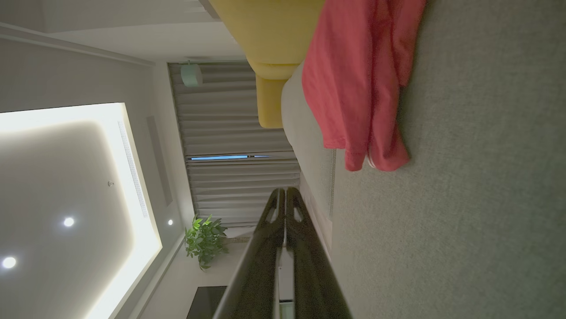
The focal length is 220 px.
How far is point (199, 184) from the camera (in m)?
3.97
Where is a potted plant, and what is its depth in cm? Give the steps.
Location: (204, 239)
Endpoints: (204, 220), (207, 268)
Span in the image = √((207 - 204)² + (268 - 220)²) = 48 px
Real span ≈ 74.5 cm
Distance = focal length × real span / span in the image = 220 × 74.5 / 48 = 341.5 cm
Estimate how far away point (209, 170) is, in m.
3.89
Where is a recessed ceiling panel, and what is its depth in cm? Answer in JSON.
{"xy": [66, 177], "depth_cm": 207.2}
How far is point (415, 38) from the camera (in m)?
0.16
